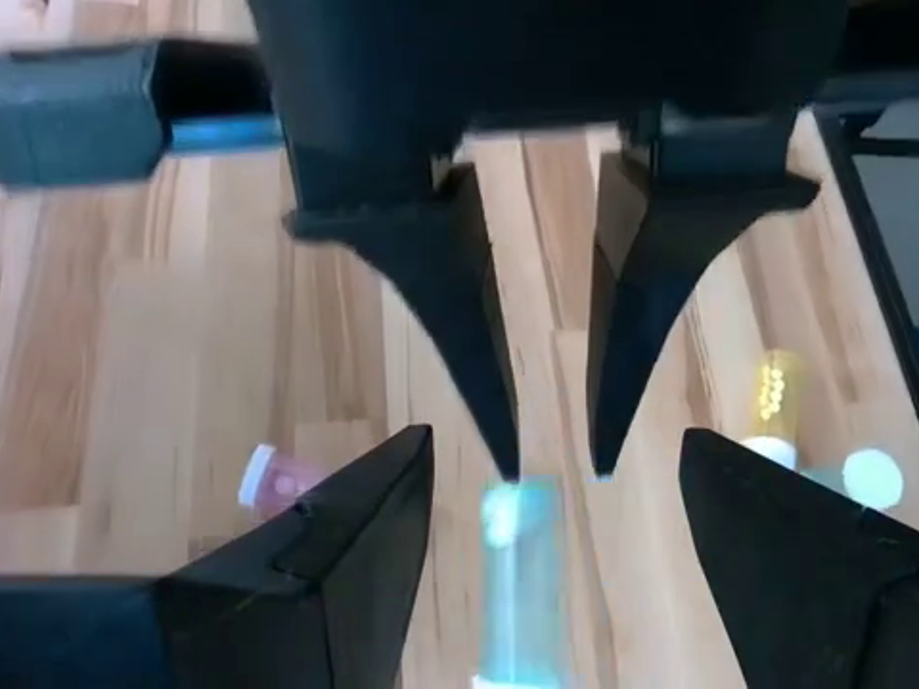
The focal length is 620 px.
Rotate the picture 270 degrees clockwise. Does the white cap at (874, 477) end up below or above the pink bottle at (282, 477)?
above
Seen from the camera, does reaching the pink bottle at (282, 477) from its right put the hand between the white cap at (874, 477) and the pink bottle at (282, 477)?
yes
